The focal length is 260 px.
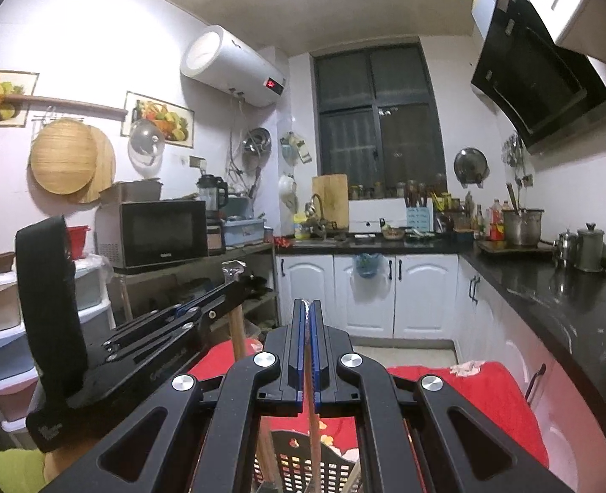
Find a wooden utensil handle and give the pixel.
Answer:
[314,445]

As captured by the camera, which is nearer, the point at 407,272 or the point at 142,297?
the point at 142,297

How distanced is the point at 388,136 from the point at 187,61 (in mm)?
1771

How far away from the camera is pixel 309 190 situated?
7.601 ft

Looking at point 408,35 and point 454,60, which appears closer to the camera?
point 454,60

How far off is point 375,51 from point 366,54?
98mm

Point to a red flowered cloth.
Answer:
(504, 404)

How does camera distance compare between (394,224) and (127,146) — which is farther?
(394,224)

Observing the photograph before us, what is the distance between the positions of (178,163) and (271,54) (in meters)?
1.51

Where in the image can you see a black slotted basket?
(309, 470)

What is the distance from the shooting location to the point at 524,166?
1209mm

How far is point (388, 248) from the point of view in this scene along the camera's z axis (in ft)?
5.12

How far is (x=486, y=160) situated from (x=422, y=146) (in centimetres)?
58.8

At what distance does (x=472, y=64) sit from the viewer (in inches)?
59.75

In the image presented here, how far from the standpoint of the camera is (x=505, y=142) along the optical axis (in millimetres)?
1473

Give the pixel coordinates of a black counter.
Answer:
[563, 305]

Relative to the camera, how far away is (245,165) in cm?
209.6

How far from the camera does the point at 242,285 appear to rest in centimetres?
19.3

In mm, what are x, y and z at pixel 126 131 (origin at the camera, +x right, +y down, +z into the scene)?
(-984, -634, 1099)

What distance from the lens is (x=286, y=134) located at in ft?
7.23

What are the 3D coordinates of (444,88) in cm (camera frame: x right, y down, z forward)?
(122.1, -136.3, 170.2)
